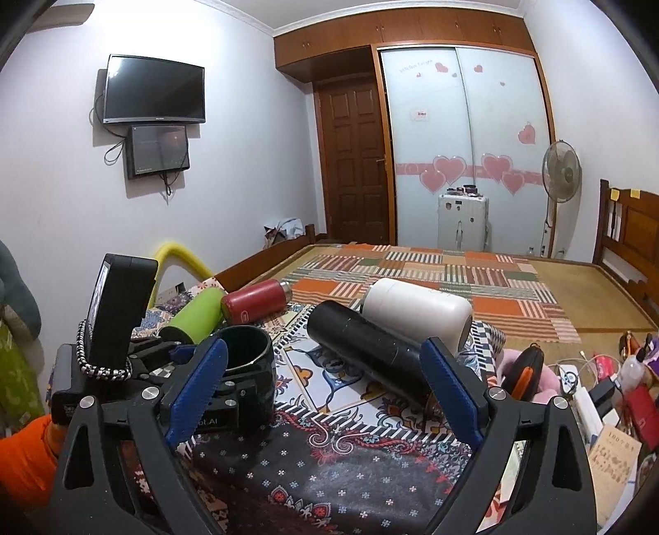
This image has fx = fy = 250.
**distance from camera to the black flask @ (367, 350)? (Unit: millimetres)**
256 mm

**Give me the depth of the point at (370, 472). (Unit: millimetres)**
164 mm

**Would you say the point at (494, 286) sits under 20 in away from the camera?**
no

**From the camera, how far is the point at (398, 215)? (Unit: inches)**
85.0 in

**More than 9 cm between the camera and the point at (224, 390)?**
yes

